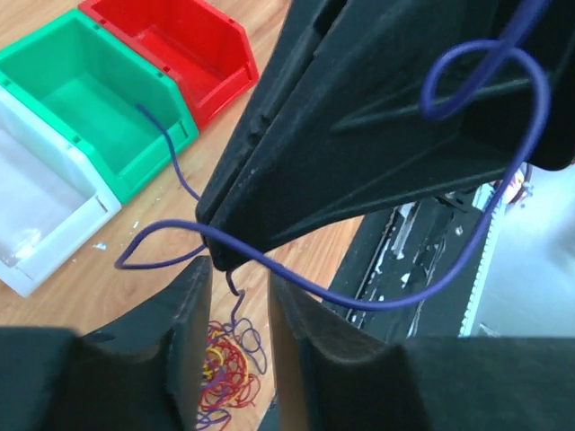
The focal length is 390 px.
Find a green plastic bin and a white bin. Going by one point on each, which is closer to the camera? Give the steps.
Green plastic bin: pixel (73, 74), depth ≈ 45.7 cm
White bin: pixel (7, 188), depth ≈ 39.6 cm
Comparison: 39.6 < 45.7
Answer: white bin
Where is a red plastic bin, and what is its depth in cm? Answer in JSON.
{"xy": [179, 31], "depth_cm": 49.8}
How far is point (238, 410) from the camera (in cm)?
36.2
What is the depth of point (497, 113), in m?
0.091
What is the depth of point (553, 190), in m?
0.560
